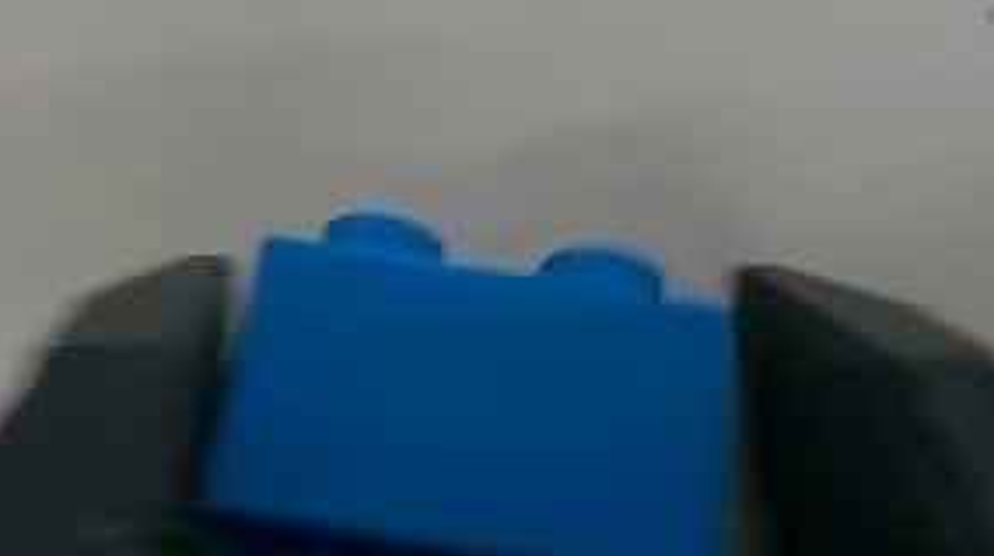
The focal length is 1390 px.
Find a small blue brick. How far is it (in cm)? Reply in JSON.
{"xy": [474, 417], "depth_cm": 8.9}
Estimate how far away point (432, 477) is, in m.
0.088
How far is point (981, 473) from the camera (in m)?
0.072
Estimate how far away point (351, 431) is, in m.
0.088
